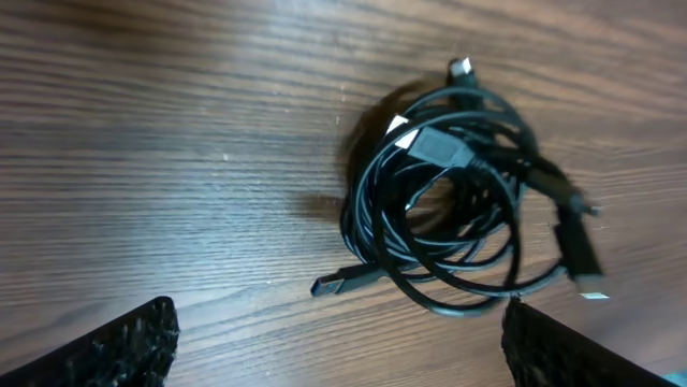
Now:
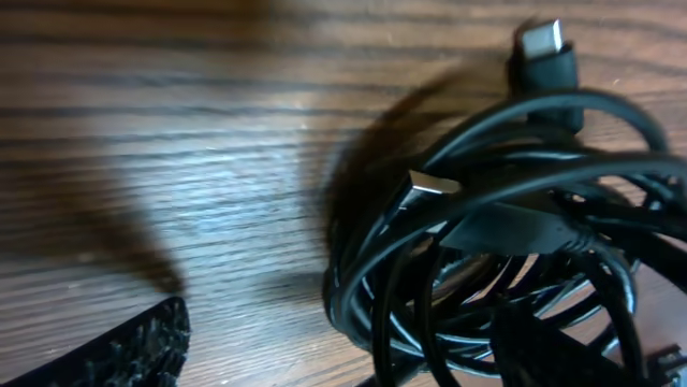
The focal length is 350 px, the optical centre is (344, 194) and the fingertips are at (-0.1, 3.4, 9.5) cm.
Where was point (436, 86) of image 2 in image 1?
[410, 87]
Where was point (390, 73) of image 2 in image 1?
[387, 77]
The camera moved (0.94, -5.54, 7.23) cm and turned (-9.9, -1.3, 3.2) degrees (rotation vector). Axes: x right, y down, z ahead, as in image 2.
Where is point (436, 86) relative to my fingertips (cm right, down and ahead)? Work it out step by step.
In image 1: (410, 87)
Lens distortion: small
With the camera's turn undone = (410, 87) rotated by (9.9, 1.3, -3.2) degrees = (415, 12)
Parallax in y = 12 - 86 = -74 px
Pixels from centre = 12 - 194 = -182 px
Depth = (focal length × move down - pixels from centre × move ahead) / parallax = (350 × (-5.54) - (-182) × 7.23) / (-74) = (-1939 - (-1315.86)) / (-74) = -623.14 / (-74) = 8.4 cm
Right of the camera = (x - centre x) × depth / focal length = (436 - 344) × 8.4 / 350 = 2.2 cm
Down from the camera = (y - centre y) × depth / focal length = (86 - 194) × 8.4 / 350 = -2.6 cm
From the fingertips = (right, down, depth) - fingertips = (2.2, -2.6, 8.4) - (-0.1, 3.4, 9.5) = (2.3, -6.0, -1.1) cm
Between the fingers? no
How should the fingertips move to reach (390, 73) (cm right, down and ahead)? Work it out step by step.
In image 1: (387, 77)
Lens distortion: small
With the camera's turn undone = (387, 77) rotated by (9.9, 1.3, -3.2) degrees = (390, 2)
Parallax in y = 2 - 73 = -71 px
Pixels from centre = 2 - 194 = -192 px
Depth = (focal length × move down - pixels from centre × move ahead) / parallax = (350 × (-5.54) - (-192) × 7.23) / (-71) = (-1939 - (-1388.16)) / (-71) = -550.84 / (-71) = 7.8 cm
Right of the camera = (x - centre x) × depth / focal length = (390 - 344) × 7.8 / 350 = 1.0 cm
Down from the camera = (y - centre y) × depth / focal length = (73 - 194) × 7.8 / 350 = -2.7 cm
From the fingertips = (right, down, depth) - fingertips = (1.0, -2.7, 7.8) - (-0.1, 3.4, 9.5) = (1.1, -6.1, -1.7) cm
Between the fingers? no
